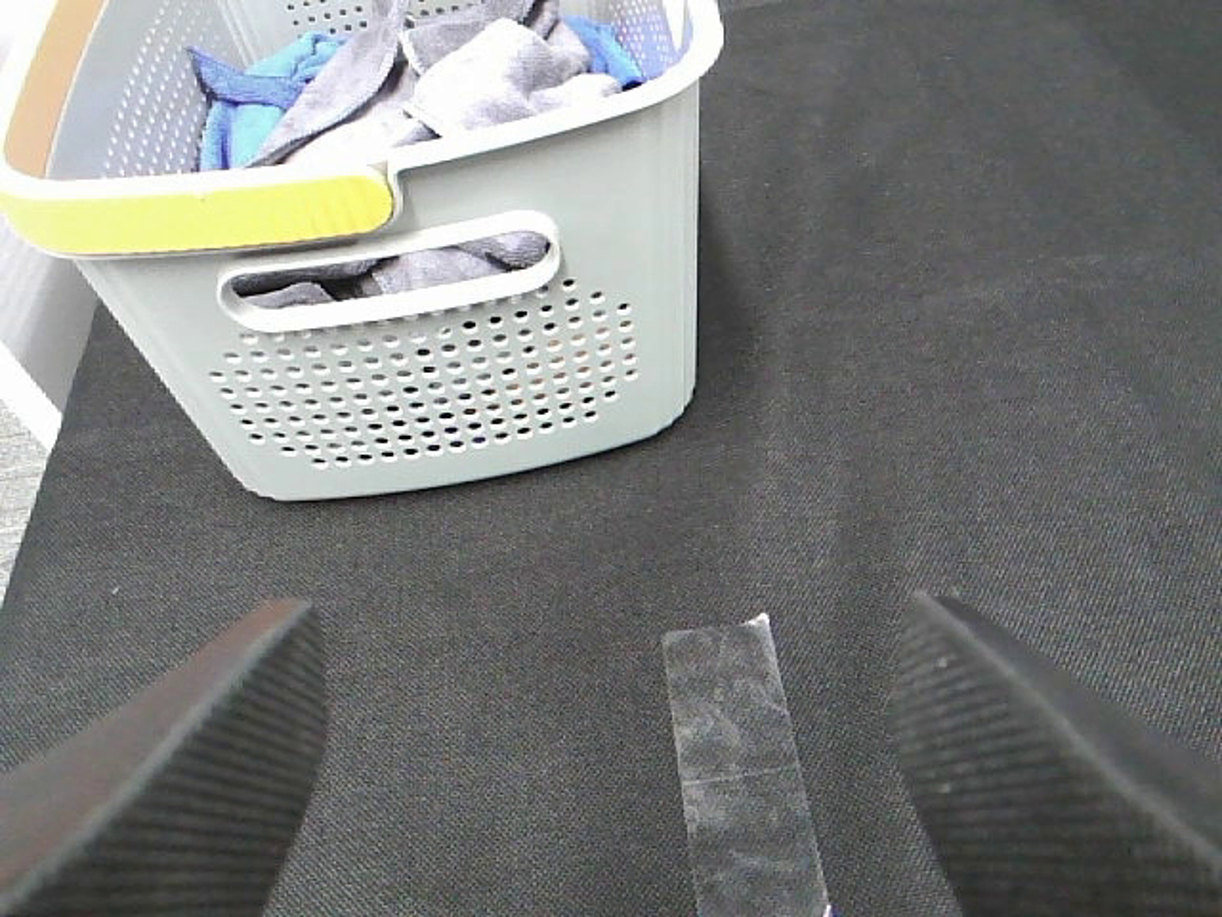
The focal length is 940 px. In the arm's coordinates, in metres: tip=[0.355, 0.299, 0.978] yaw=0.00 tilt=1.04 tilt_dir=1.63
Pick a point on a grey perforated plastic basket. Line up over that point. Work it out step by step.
Grey perforated plastic basket: at (554, 362)
Going straight down, the gripper lands: below the image
Gap right in the image ≈ -0.037 m
Gap up in the image ≈ 0.215 m
Image right, in the arm's axes = (cos(yaw), sin(yaw)) = (cos(0.00), sin(0.00)) = (1.000, 0.000)
Image up, in the arm's axes = (-sin(yaw), cos(yaw)) = (0.000, 1.000)
Move = gap right · image right + gap up · image up = -0.037 · (1.000, 0.000) + 0.215 · (0.000, 1.000) = (-0.037, 0.215) m
New position = tip + move = (0.355, 0.299) + (-0.037, 0.215) = (0.318, 0.514) m
Distance to move = √((-0.037)² + 0.215²) = 0.218 m
Lined up before moving (within 0.02 m)? 0.218 ≥ 0.02, so no
